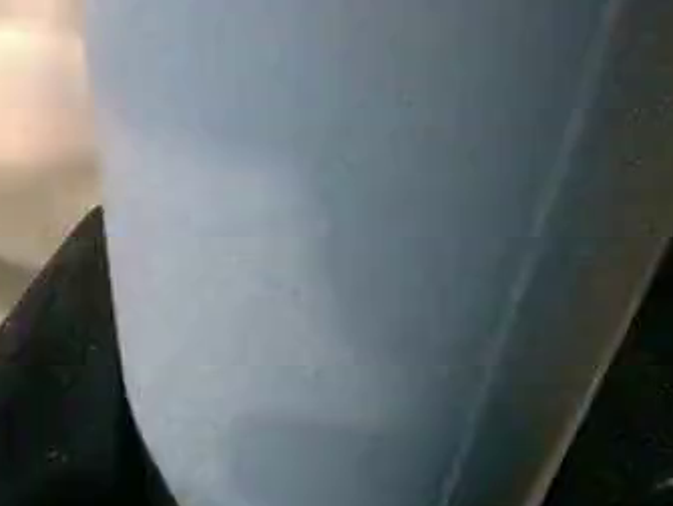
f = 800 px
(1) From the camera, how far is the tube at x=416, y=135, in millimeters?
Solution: 46 millimetres
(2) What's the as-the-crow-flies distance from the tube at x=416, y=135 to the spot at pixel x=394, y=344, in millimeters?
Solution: 16 millimetres
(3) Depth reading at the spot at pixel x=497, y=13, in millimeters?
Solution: 42 millimetres
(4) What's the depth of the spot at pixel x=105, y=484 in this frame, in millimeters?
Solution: 67 millimetres
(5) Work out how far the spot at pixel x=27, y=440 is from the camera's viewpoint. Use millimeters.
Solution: 65 millimetres
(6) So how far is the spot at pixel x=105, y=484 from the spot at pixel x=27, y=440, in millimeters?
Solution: 8 millimetres
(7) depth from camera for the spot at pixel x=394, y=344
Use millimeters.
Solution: 55 millimetres
